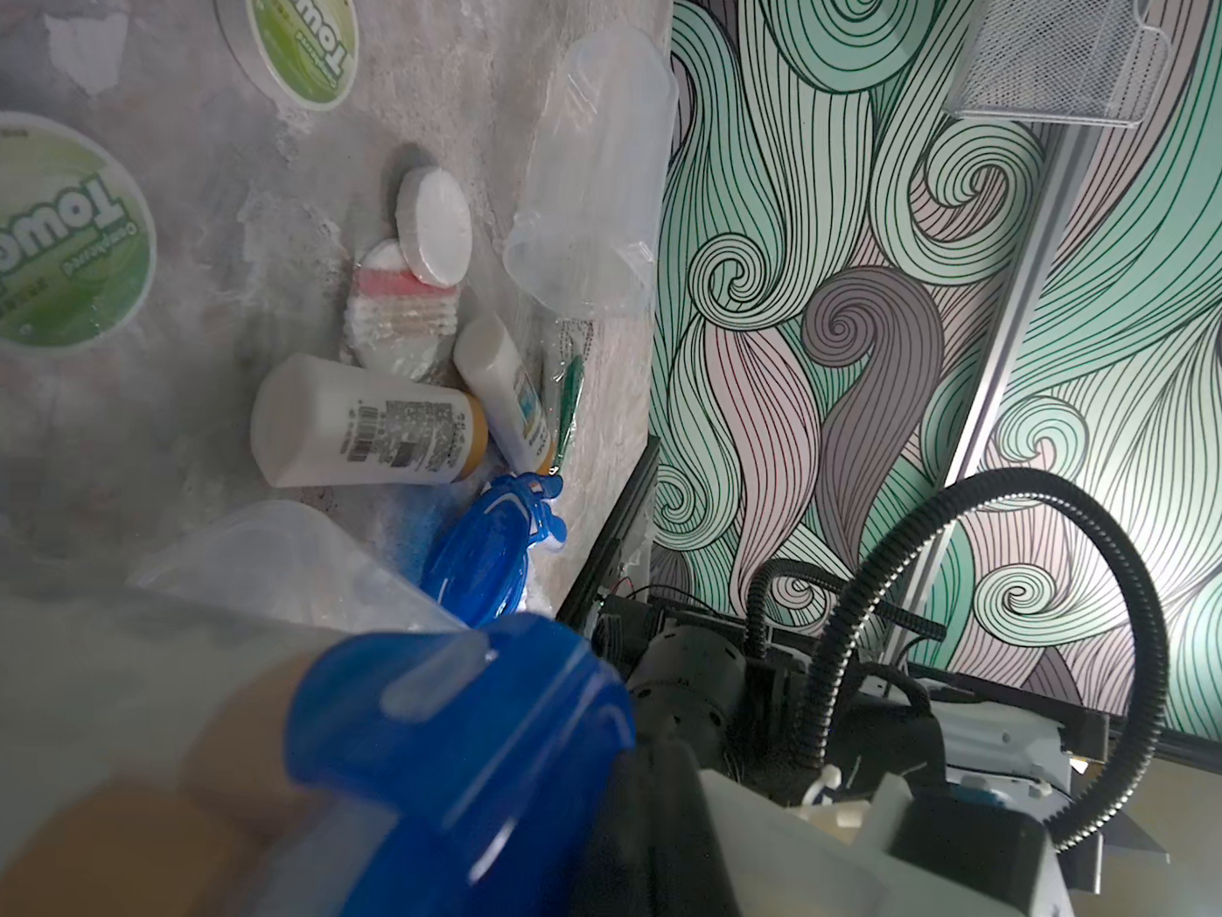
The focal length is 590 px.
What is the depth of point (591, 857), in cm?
6.9
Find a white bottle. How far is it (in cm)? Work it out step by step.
Pixel: (347, 424)
Edge pixels: (367, 371), (369, 482)
Apparent size = √((369 - 367)² + (482 - 371)²) = 111 px
Actual size ≈ 3.8 cm
Depth = focal length · actual size / apparent size = 590 · 3.8 / 111 = 20.2 cm
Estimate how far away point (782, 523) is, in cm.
88.5
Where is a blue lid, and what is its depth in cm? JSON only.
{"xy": [475, 570], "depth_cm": 30.3}
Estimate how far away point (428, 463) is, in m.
0.244
